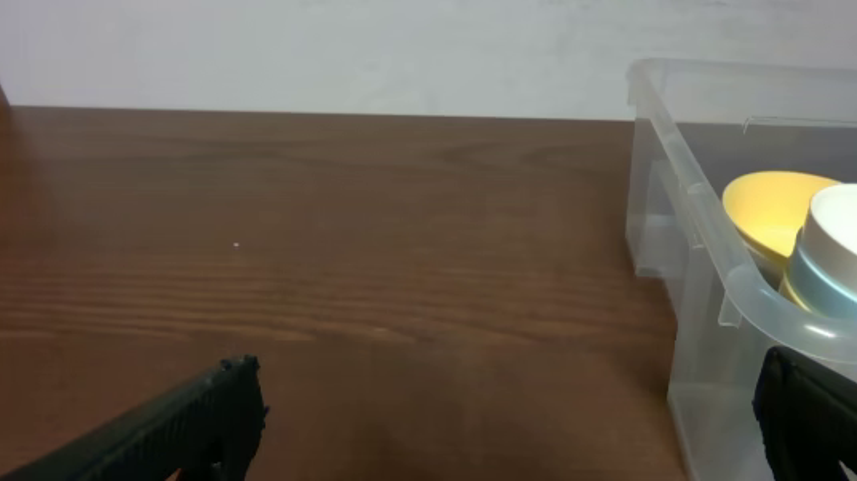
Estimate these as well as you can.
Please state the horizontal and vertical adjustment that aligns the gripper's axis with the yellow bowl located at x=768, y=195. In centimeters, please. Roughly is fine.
Right 19 centimeters, then down 9 centimeters.
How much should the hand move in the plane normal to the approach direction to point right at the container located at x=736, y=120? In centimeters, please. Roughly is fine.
Right 18 centimeters, then down 5 centimeters.
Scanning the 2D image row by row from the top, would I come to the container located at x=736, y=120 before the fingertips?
Yes.
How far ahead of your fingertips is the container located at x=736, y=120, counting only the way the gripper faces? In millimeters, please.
Approx. 312 millimeters.
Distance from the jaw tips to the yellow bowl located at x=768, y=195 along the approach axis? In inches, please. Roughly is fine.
Approx. 10 inches.
